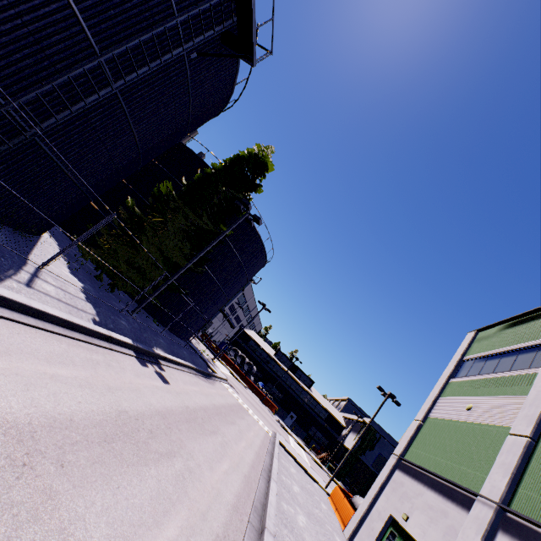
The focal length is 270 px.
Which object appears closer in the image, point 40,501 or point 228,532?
point 40,501

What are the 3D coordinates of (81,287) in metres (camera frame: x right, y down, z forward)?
(-8.36, 0.77, 11.97)

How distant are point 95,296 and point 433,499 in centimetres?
1738

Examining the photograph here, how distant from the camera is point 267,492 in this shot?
1003 cm

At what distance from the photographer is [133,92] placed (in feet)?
33.1

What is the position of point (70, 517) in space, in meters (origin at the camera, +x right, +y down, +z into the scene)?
(-2.50, 3.09, 3.38)

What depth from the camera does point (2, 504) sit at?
2896mm

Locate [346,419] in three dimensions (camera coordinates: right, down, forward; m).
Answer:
(17.75, 35.01, 63.47)

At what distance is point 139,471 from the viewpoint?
5.21 metres

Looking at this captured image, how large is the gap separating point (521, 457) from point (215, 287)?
22.2 meters

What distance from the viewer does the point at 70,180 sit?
10906 mm

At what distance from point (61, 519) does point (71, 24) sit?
445 inches

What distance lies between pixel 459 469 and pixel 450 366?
27.0 feet

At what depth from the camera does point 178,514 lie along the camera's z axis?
5137 mm

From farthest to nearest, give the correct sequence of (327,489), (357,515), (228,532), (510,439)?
(327,489) → (357,515) → (510,439) → (228,532)

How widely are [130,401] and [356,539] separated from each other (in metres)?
14.9

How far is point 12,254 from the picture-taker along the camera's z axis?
8.53 m

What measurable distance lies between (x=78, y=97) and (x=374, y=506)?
74.7ft

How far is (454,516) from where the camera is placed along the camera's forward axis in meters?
9.89

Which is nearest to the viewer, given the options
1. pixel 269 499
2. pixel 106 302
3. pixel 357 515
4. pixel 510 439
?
pixel 269 499

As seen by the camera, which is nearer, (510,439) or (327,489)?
(510,439)

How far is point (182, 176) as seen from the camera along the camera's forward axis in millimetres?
23188

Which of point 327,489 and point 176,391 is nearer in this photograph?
point 176,391
